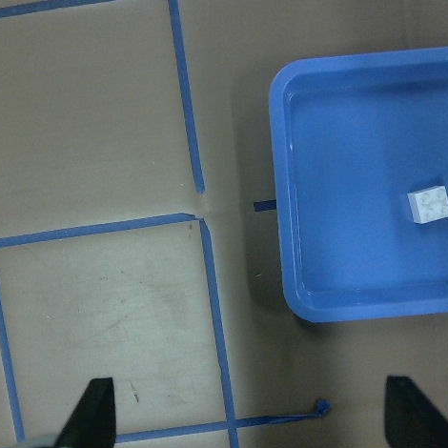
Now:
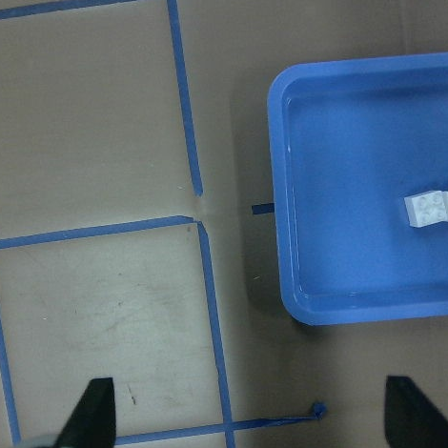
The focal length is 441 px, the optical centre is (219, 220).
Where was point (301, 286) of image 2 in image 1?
[304, 283]
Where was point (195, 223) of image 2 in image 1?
[197, 220]
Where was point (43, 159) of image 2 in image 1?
[45, 157]
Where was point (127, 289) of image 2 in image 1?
[129, 287]
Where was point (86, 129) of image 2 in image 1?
[87, 127]
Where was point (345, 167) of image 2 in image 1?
[348, 163]
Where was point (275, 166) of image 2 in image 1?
[277, 162]
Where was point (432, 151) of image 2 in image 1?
[435, 146]
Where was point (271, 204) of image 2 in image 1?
[272, 201]
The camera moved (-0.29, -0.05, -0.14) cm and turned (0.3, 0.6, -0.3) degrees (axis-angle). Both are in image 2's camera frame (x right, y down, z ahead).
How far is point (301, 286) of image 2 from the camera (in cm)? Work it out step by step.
Match in image 1: (304, 283)
Lens distortion: small
Without the rotation = (304, 283) rotated by (-0.3, -0.6, 0.3) degrees = (299, 286)
Disparity in x = 299 - 301 = -2 px, too small to triangulate
Depth: about 48.3 cm
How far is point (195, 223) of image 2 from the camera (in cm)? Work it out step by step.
Match in image 1: (197, 220)
Lens distortion: small
Without the rotation = (197, 220) rotated by (-0.3, -0.6, 0.3) degrees = (192, 222)
Disparity in x = 192 - 195 = -3 px, too small to triangulate
Depth: about 48.1 cm
